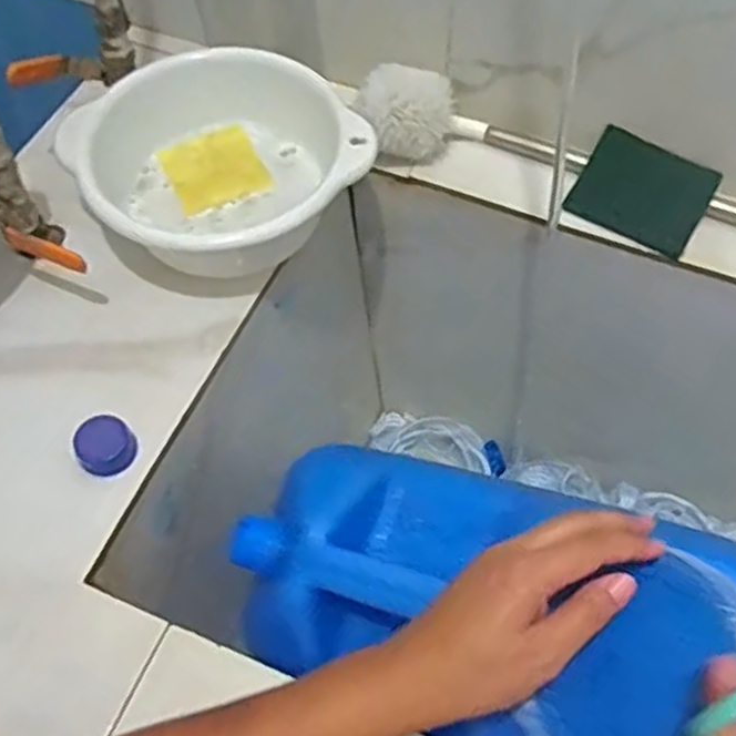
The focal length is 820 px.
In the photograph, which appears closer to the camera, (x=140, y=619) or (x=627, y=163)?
(x=140, y=619)

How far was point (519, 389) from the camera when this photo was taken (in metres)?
0.922

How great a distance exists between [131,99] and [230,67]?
82mm

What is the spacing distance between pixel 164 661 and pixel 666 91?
55.1 centimetres

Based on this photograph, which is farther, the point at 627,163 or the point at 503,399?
the point at 503,399

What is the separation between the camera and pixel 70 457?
0.548 meters

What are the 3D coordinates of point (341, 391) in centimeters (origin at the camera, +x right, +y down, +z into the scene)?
(-3.0, 2.8, 95.2)

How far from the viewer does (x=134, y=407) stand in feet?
1.895

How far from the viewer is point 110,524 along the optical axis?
1.766 feet

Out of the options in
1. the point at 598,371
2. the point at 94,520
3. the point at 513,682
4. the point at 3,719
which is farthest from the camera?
the point at 598,371

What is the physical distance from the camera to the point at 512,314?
2.776ft

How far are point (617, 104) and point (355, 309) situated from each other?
322mm

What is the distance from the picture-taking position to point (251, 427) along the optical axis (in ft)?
2.303

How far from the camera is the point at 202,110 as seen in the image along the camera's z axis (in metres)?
0.673

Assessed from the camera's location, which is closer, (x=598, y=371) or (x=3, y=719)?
(x=3, y=719)

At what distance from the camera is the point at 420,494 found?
0.544 meters

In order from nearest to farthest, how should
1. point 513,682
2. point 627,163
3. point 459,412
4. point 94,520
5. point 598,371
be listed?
point 513,682
point 94,520
point 627,163
point 598,371
point 459,412

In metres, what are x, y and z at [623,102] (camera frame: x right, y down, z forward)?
(0.205, -0.212, 0.657)

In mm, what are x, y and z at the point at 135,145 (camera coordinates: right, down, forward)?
(-185, -177, 661)

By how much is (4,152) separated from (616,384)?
613 millimetres

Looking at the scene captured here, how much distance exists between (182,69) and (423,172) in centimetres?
21.3

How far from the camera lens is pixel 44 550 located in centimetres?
52.7

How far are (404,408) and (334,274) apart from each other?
283 millimetres
